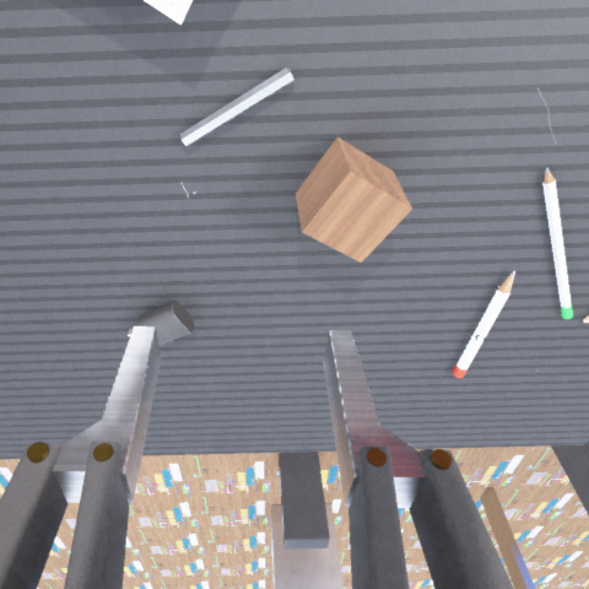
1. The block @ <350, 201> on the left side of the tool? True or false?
False
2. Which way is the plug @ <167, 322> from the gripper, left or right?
Left
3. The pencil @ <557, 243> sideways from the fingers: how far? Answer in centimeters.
Right 21.8 centimeters
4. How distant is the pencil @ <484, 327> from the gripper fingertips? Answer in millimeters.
Around 305 millimeters
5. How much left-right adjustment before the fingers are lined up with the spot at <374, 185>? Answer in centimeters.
Right 7.0 centimeters
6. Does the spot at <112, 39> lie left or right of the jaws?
Left
